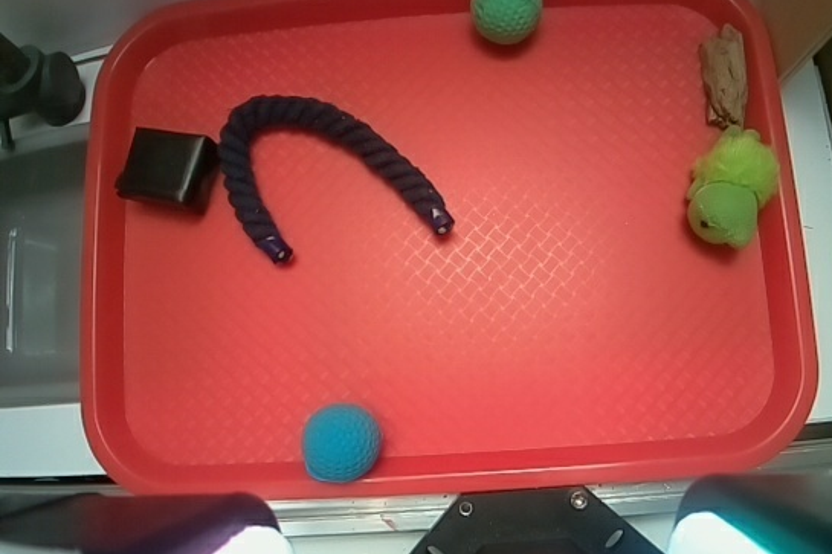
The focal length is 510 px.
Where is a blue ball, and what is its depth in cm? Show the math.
Location: (339, 441)
Edge pixels: (341, 403), (341, 483)
Size in the image = 483 - 403 = 80 px
True size ≈ 4.0 cm
Depth = focal length * true size / size in the image = 510 * 4.0 / 80 = 25.5 cm
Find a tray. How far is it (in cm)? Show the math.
Location: (611, 367)
Edge pixels: (85, 253), (798, 209)
Size in the image = sqrt((798 - 85)^2 + (253 - 209)^2) = 714 px
True size ≈ 40.6 cm
Depth = focal length * true size / size in the image = 510 * 40.6 / 714 = 29.0 cm
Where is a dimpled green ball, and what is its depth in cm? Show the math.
Location: (504, 3)
Edge pixels: (470, 7), (542, 7)
Size in the image = 542 - 470 = 72 px
True size ≈ 4.1 cm
Depth = focal length * true size / size in the image = 510 * 4.1 / 72 = 29.0 cm
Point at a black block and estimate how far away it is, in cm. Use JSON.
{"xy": [165, 170], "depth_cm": 27.6}
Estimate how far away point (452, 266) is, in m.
0.28
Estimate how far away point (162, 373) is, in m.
0.28
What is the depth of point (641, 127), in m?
0.29
